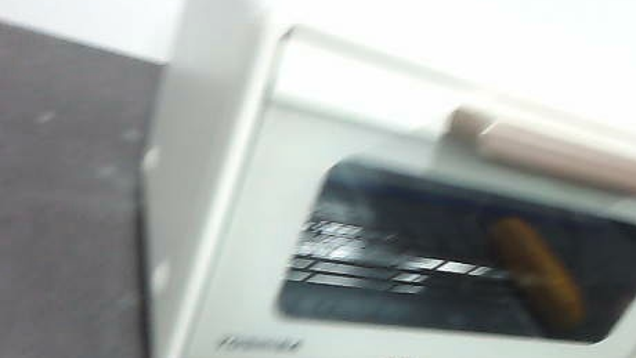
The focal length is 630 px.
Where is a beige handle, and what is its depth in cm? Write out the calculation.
Location: (560, 158)
Opposite edges: (571, 179), (582, 144)
Size in pixels = √((582 - 571)² + (179 - 144)²) = 37 px
Physical size ≈ 1.5 cm
Depth = focal length · physical size / size in pixels = 630 · 1.5 / 37 = 25.5 cm
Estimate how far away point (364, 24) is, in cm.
24.1
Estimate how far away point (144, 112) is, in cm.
57.2
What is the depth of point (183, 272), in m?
0.267
